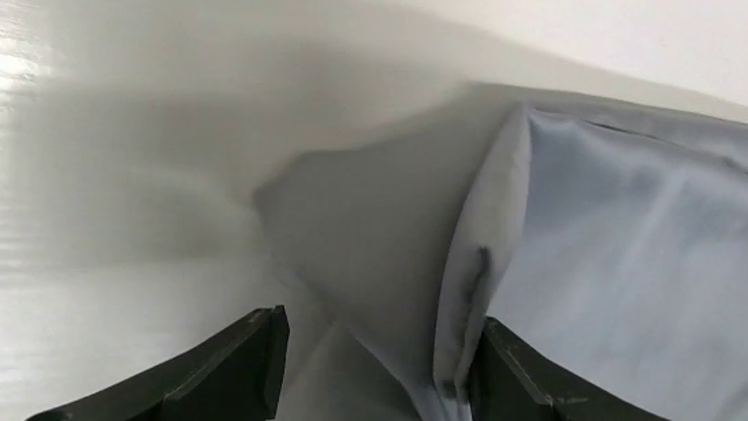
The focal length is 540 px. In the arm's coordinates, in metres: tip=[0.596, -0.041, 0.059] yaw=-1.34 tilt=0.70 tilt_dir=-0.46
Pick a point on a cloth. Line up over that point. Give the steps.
Cloth: at (647, 242)
Going straight down, the gripper lands at: (328, 283)
Error right in the image ≈ 0.144 m
Error up in the image ≈ -0.005 m (as if seen from straight overhead; perspective puts the point's pixel above the landing spot)
Image right, in the arm's axes = (cos(yaw), sin(yaw)) = (cos(-1.34), sin(-1.34)) = (0.229, -0.973)
Image up, in the arm's axes = (-sin(yaw), cos(yaw)) = (0.973, 0.229)
Move = error right × image right + error up × image up = 0.144 × (0.229, -0.973) + (-0.005) × (0.973, 0.229) = (0.028, -0.141) m
New position = tip + move = (0.596, -0.041) + (0.028, -0.141) = (0.624, -0.182) m
Distance to move = √(0.028² + (-0.141)²) = 0.144 m
Lined up before moving (within 0.02 m)? 0.144 ≥ 0.02, so no
